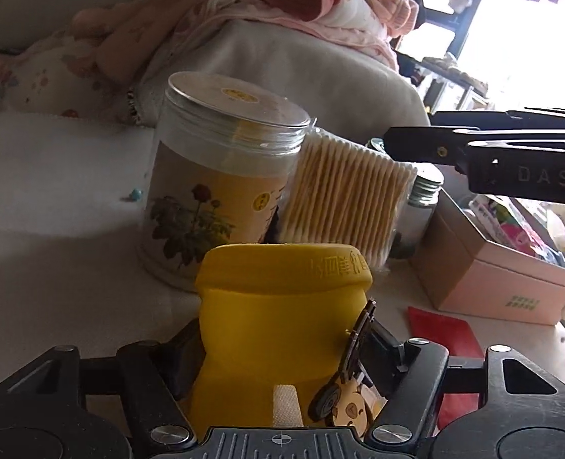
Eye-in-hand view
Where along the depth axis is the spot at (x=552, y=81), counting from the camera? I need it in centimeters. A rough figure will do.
Approx. 181 centimeters

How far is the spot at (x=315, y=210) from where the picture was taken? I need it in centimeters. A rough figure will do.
Approx. 23 centimeters

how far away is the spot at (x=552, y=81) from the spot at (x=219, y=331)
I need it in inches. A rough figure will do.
Approx. 103 inches

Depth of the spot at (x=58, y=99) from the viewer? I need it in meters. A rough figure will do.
Approx. 0.39 meters

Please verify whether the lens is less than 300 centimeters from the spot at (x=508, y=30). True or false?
True

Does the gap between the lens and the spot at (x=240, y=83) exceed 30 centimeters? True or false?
False

